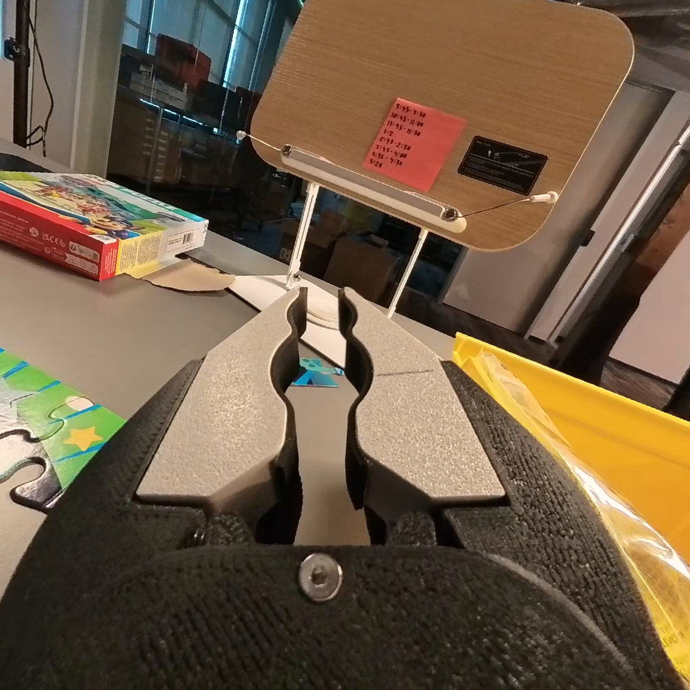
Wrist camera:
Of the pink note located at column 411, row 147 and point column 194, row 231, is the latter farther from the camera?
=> Yes
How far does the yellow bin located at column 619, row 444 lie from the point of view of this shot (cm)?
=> 25 centimetres
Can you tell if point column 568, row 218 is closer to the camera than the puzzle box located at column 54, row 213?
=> No
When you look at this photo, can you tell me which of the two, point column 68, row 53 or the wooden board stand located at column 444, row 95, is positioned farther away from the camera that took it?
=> Point column 68, row 53
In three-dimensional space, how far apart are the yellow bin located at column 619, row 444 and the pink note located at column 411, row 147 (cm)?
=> 31 centimetres
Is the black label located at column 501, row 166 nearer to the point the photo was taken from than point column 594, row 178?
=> Yes
